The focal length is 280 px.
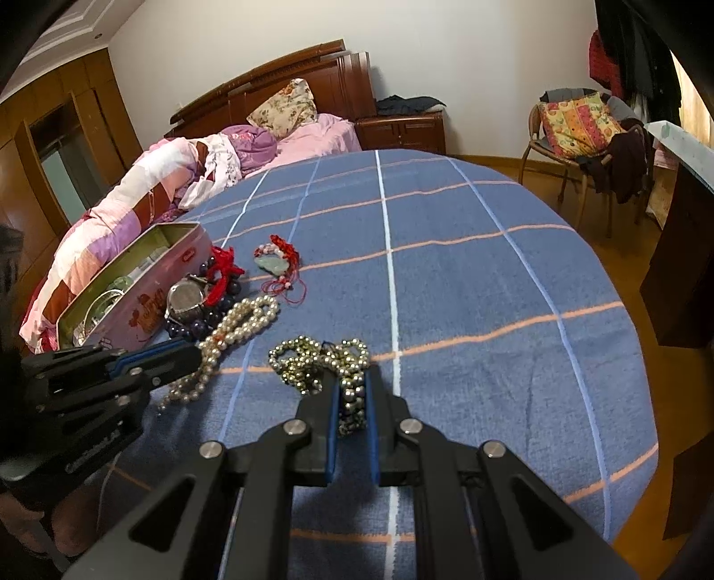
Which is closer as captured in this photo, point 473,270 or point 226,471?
point 226,471

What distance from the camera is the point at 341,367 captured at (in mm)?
114

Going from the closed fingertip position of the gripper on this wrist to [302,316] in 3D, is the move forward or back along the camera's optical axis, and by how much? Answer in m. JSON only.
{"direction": "forward", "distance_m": 0.047}

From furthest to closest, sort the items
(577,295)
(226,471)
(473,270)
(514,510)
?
(473,270)
(577,295)
(226,471)
(514,510)

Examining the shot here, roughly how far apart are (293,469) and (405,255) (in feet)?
0.528

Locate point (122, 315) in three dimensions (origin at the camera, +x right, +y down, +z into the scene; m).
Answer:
(-0.190, 0.008, 0.173)

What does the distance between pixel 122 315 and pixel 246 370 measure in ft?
0.435

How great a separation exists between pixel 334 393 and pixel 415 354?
0.054 meters

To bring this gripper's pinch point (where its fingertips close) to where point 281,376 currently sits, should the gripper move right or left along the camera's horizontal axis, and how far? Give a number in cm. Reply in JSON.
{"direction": "left", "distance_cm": 3.7}

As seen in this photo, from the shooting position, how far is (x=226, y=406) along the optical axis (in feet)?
0.460

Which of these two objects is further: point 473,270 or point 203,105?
point 203,105

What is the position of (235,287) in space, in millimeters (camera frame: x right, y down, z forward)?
(-86, -13, 197)

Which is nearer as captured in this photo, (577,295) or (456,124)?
(577,295)

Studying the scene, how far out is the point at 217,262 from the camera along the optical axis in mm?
198

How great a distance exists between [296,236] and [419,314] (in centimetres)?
15.1

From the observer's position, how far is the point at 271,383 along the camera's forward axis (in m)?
0.145

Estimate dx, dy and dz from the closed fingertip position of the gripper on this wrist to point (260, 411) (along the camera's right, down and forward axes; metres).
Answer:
(-0.048, 0.020, 0.005)

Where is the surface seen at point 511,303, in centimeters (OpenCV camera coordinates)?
(9.2, -0.1, 13.5)

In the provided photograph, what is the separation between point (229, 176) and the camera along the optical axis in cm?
91.9

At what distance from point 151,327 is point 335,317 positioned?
173 mm

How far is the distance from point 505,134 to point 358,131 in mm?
1064

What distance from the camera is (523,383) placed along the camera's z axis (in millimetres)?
102

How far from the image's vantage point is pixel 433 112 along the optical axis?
4.161 feet

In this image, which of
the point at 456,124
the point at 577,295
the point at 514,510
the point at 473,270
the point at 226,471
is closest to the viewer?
the point at 514,510

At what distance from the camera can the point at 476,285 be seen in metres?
0.153

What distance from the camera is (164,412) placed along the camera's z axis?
0.144m

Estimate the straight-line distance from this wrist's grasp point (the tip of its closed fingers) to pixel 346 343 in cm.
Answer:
1.8
